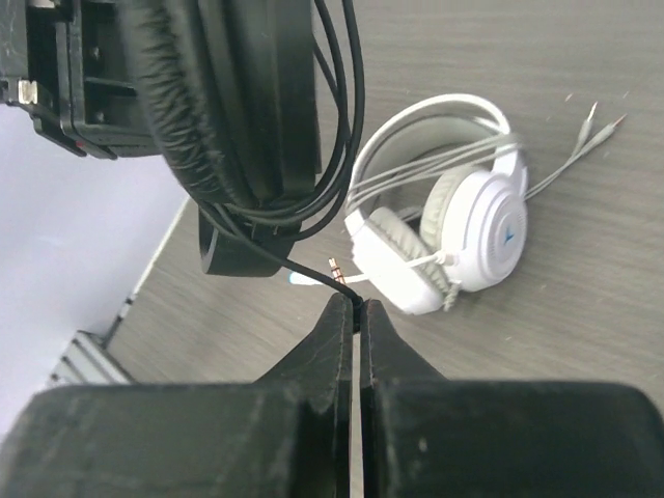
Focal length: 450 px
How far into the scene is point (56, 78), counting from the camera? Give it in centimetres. Roughly 20.5 cm from the viewpoint.
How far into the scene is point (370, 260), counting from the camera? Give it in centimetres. Roughly 36.1 cm from the viewpoint.
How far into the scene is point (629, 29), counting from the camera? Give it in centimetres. Roughly 41.0 cm from the viewpoint.
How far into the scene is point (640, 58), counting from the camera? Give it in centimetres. Roughly 39.4 cm from the viewpoint.
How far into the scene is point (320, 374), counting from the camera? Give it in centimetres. Roughly 8.4 cm from the viewpoint.
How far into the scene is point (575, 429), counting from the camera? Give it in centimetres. Roughly 3.0 cm from the viewpoint.
